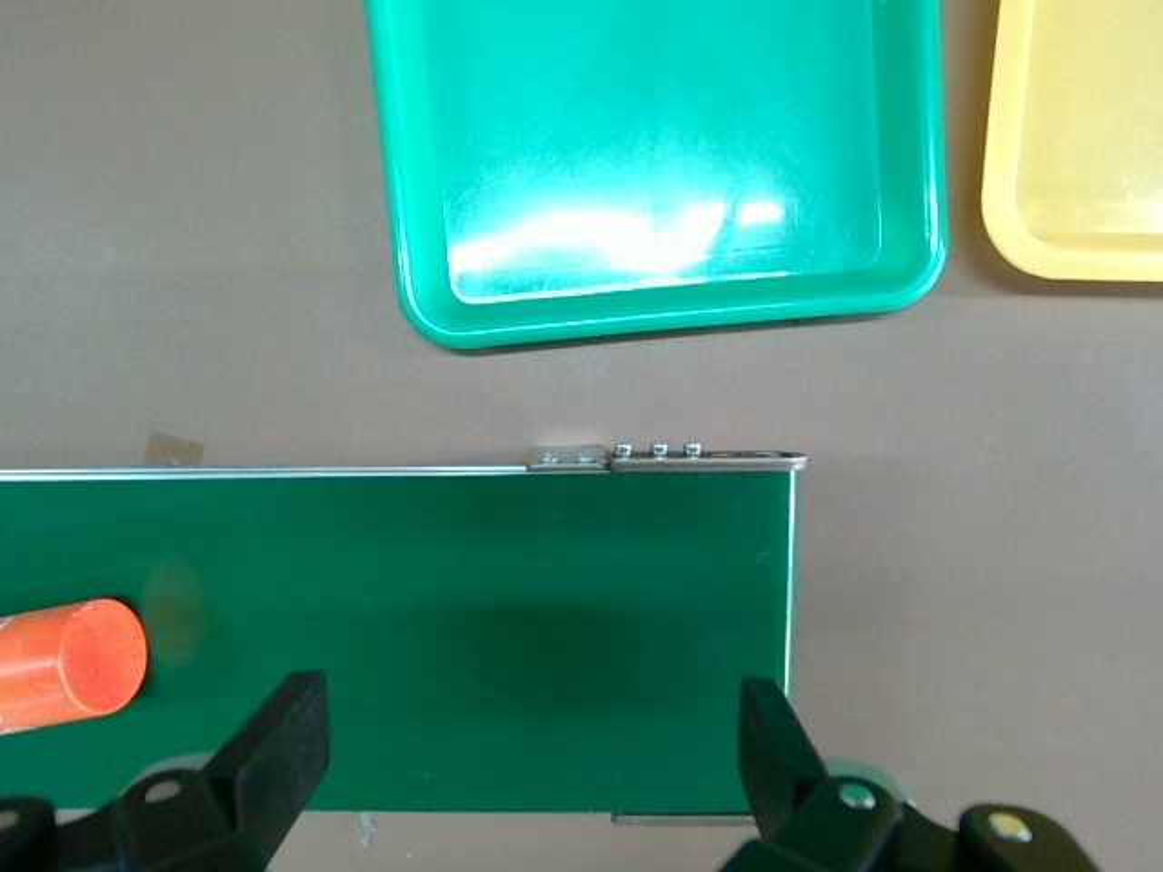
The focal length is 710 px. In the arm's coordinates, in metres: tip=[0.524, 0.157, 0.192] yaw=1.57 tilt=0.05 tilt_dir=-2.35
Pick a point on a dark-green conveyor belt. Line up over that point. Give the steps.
Dark-green conveyor belt: pixel (455, 618)
Spot straight below the gripper: (568, 559)
Gap right in the picture ≈ -0.048 m
Gap up in the picture ≈ -0.025 m
Picture right, in the arm's axes = (cos(yaw), sin(yaw)) = (cos(1.57), sin(1.57)) = (0.001, 1.000)
Picture up, in the arm's axes = (-sin(yaw), cos(yaw)) = (-1.000, 0.001)
Move = gap right × picture right + gap up × picture up = -0.048 × (0.001, 1.000) + (-0.025) × (-1.000, 0.001) = (0.025, -0.048) m
Goal = tip + move = (0.524, 0.157) + (0.025, -0.048) = (0.549, 0.109) m
Length of the move = √(0.025² + (-0.048)²) = 0.054 m
Lined up to begin with (within 0.02 m)? 0.054 ≥ 0.02, so no
